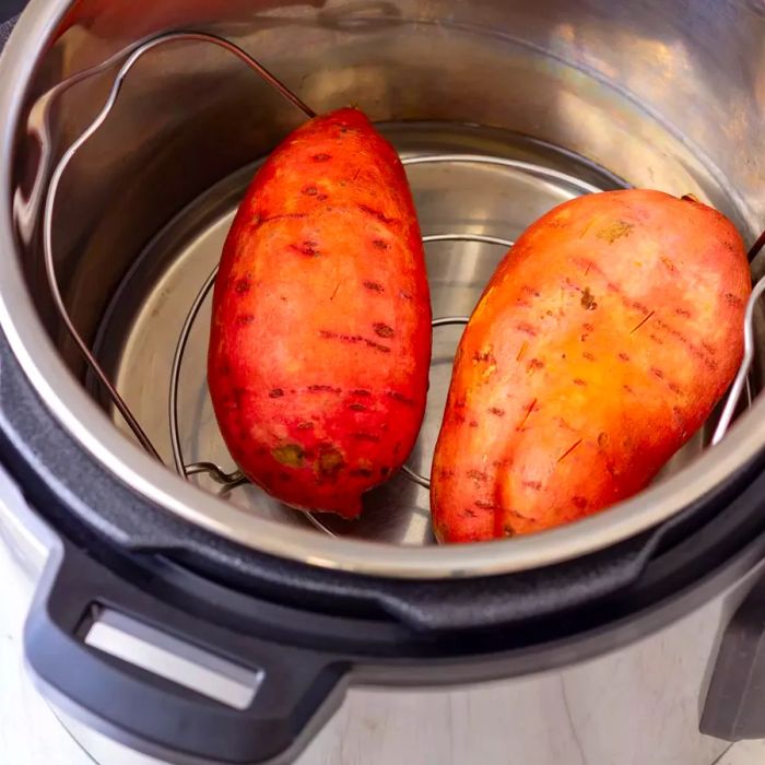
Question: closest to cam between the spot at pixel (509, 44) and the orange-skinned sweet potato located at (322, 319)?
Answer: The orange-skinned sweet potato located at (322, 319) is closest.

Question: i need the depth for the spot at pixel (602, 351)
Answer: It's 47.1 cm away.

Question: Now find how far the orange-skinned sweet potato located at (322, 319) is from the spot at pixel (602, 351).
Answer: That's roughly 9.0 cm.

Question: What is the depth value of the spot at pixel (65, 200)?
Answer: It's about 53.5 cm away.

Question: From where this photo was taken, how far away is the spot at pixel (282, 469)?
Answer: Maybe 48.3 cm.

Question: How long would a straight line from the spot at pixel (65, 200) to the spot at pixel (509, 44) be?
Answer: I'd say 19.1 cm.

